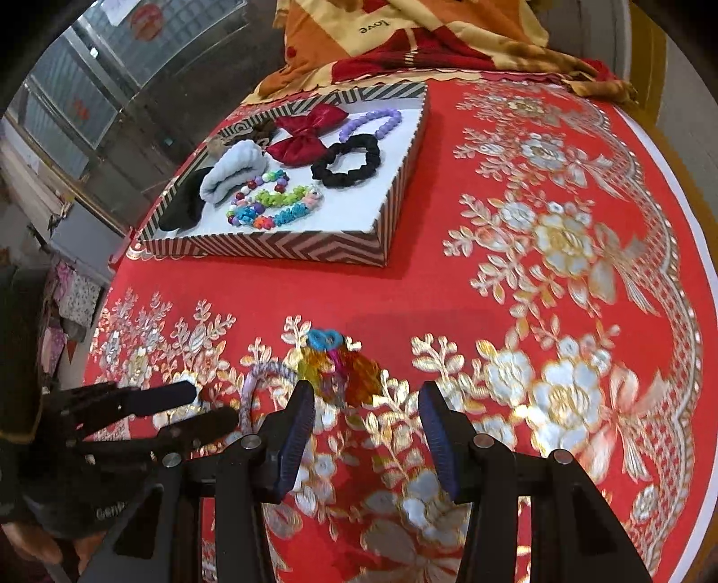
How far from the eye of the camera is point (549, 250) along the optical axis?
148mm

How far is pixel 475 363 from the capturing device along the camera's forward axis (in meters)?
0.138

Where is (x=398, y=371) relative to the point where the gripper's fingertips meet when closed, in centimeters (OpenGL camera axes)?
(1.9, 0.7, -2.0)

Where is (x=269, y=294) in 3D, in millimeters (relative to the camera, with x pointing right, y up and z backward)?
(-69, 18, -197)

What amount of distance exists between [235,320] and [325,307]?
0.077 metres

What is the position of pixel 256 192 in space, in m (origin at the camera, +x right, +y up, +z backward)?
(-0.112, 0.133, -0.256)

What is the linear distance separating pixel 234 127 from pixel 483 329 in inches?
17.28

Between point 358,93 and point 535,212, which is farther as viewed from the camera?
point 358,93

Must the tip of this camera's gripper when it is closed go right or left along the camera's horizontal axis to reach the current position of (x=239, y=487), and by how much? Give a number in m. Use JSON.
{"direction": "left", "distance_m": 0.033}

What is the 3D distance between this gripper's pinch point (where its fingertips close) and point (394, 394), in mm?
23

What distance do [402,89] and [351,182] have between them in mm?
151

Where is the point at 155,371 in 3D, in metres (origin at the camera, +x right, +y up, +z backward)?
(-0.199, -0.052, -0.209)

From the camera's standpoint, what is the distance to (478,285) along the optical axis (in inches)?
6.08

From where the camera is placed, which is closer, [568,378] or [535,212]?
[568,378]

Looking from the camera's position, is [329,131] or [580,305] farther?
[329,131]

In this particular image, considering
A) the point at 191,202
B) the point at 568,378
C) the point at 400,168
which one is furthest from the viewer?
the point at 191,202

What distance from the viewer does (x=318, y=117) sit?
256 millimetres

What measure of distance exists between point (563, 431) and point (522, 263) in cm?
10.3

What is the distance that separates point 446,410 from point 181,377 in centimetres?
21.1

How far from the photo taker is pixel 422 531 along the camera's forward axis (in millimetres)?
111

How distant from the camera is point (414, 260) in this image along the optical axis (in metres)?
0.174

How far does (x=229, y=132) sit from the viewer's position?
0.330 m

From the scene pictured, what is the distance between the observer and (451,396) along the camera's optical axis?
136 millimetres

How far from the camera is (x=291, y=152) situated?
0.800 ft

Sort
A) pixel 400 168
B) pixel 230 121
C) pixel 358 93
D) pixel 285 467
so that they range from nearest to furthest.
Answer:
pixel 285 467 < pixel 400 168 < pixel 358 93 < pixel 230 121

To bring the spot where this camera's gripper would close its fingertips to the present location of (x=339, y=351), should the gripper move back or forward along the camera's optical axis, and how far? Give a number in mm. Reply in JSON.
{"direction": "forward", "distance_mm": 20}

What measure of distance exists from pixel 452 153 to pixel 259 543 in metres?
0.275
